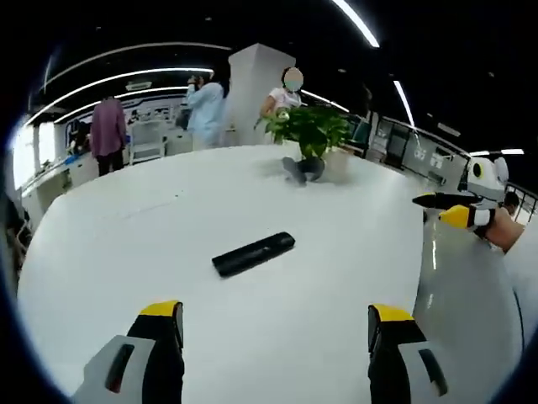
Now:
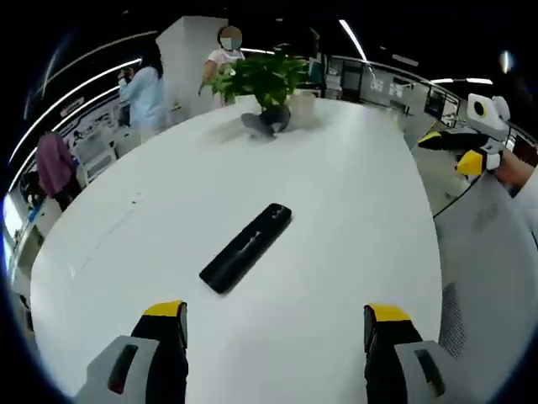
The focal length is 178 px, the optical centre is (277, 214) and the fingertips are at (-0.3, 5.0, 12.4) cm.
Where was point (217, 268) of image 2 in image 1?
[229, 259]
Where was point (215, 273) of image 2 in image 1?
[225, 261]
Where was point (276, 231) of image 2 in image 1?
[279, 251]
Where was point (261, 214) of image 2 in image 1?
[273, 236]
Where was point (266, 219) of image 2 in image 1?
[275, 241]
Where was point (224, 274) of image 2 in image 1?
[234, 265]
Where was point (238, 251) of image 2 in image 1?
[248, 253]
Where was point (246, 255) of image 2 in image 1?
[254, 258]
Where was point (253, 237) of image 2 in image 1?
[261, 249]
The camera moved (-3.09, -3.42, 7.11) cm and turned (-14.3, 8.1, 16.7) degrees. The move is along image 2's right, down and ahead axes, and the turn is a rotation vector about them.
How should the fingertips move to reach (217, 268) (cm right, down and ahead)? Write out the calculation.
In image 1: (229, 259)
Lens distortion: small
Corrected for the turn = (229, 259) rotated by (14.3, -8.1, -16.7) degrees = (213, 231)
Shift in y = 231 - 268 = -37 px
Pixels from centre = 231 - 214 = 17 px
Depth = (focal length × move down - pixels from centre × move ahead) / shift = (178 × (-3.42) - 17 × 7.11) / (-37) = (-608.76 - 120.87) / (-37) = -729.63 / (-37) = 19.7 cm
Right of the camera ≈ -7.2 cm
Down from the camera ≈ 6.3 cm
From the fingertips = (right, down, depth) - fingertips = (-7.2, 6.3, 19.7) - (-0.3, 5.0, 12.4) = (-6.9, 1.3, 7.3) cm
Between the fingers? no
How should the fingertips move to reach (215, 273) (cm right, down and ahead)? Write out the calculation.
In image 1: (225, 261)
Lens distortion: small
Corrected for the turn = (225, 261) rotated by (14.3, -8.1, -16.7) degrees = (209, 234)
Shift in y = 234 - 273 = -39 px
Pixels from centre = 234 - 214 = 20 px
Depth = (focal length × move down - pixels from centre × move ahead) / shift = (178 × (-3.42) - 20 × 7.11) / (-39) = (-608.76 - 142.2) / (-39) = -750.96 / (-39) = 19.3 cm
Right of the camera ≈ -7.3 cm
Down from the camera ≈ 6.9 cm
From the fingertips = (right, down, depth) - fingertips = (-7.3, 6.9, 19.3) - (-0.3, 5.0, 12.4) = (-7.0, 1.9, 6.9) cm
Between the fingers? no
